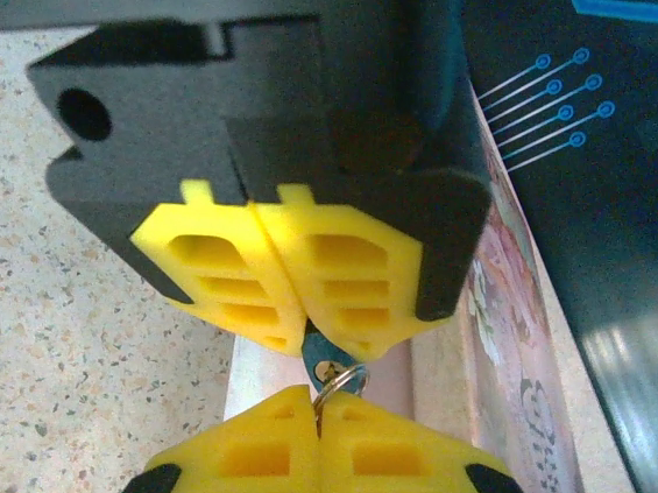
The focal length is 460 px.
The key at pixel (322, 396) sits 8.6 centimeters from the camera.
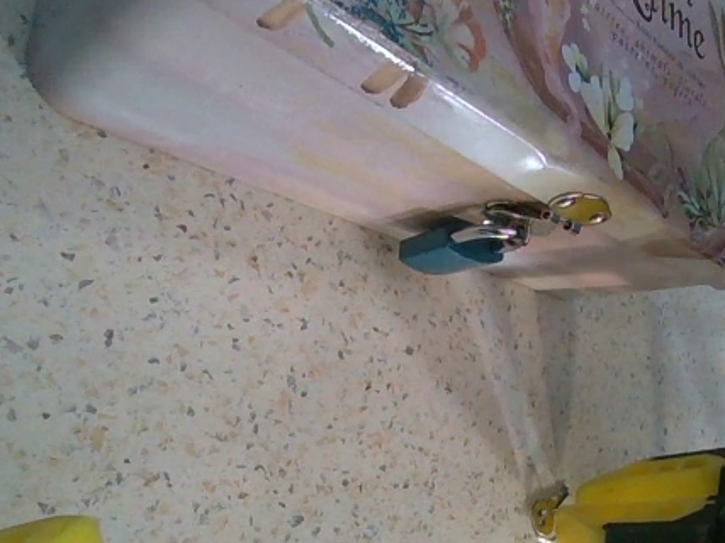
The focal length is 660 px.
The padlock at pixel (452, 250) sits 19.5 centimeters from the camera.
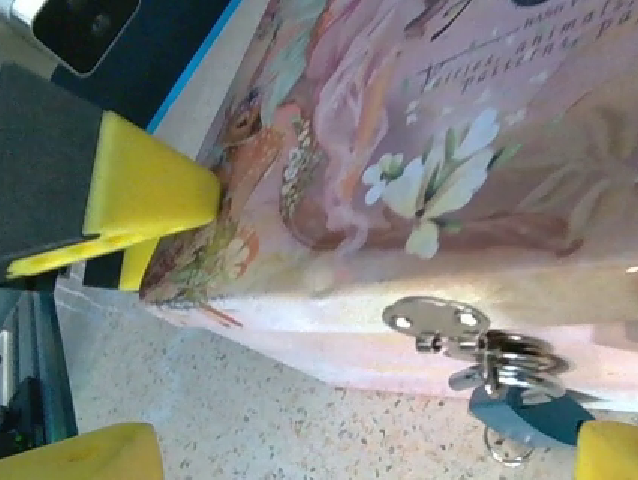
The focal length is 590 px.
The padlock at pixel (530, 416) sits 13.8 centimeters from the camera.
